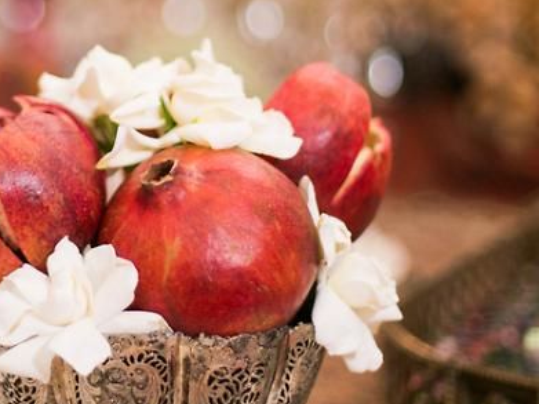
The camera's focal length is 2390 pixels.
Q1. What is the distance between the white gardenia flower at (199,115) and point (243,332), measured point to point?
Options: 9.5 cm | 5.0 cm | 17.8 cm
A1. 9.5 cm

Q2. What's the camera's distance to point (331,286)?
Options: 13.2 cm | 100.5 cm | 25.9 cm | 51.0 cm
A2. 100.5 cm

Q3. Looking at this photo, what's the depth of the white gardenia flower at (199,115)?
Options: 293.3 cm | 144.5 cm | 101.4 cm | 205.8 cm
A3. 101.4 cm

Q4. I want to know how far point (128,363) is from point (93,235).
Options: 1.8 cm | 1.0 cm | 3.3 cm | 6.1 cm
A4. 6.1 cm

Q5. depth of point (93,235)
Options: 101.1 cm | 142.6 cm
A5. 101.1 cm

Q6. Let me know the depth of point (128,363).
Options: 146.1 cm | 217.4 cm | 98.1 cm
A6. 98.1 cm

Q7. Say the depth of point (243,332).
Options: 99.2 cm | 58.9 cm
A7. 99.2 cm

